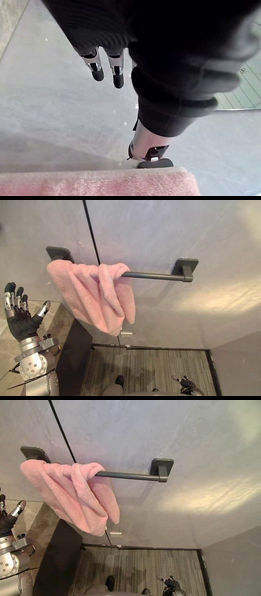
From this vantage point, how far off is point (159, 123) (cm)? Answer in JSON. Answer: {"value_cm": 6.5}
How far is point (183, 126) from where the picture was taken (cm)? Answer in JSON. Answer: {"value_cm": 6.5}
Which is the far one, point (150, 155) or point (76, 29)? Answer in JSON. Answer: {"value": "point (150, 155)"}
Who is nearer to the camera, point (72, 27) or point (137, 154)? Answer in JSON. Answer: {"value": "point (72, 27)"}
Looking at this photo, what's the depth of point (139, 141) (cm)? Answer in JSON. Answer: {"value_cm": 8.8}
